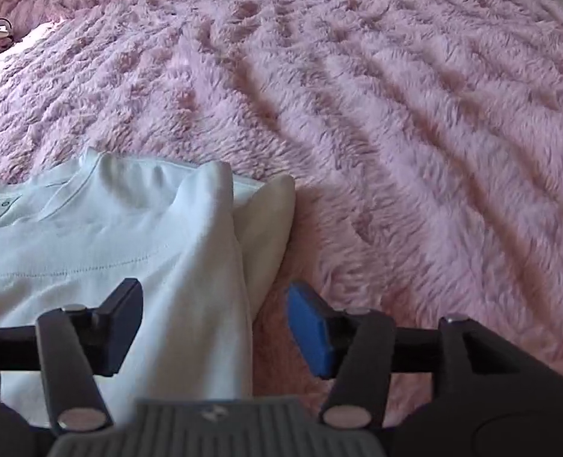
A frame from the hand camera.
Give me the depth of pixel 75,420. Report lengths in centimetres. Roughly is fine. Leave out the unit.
6
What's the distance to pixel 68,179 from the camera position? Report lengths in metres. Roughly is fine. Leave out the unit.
0.39
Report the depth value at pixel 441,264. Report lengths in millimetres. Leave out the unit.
231
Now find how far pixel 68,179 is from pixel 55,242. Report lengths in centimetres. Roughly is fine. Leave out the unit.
10
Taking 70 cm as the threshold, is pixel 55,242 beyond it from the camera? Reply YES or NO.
NO
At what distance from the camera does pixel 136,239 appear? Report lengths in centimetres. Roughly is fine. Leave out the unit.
29
